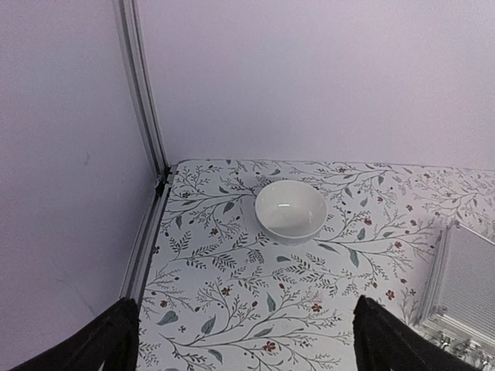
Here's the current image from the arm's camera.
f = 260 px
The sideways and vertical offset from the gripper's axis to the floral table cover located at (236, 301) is 14 mm to the left and 228 mm down.
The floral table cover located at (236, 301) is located 297 mm from the end effector's fingertips.
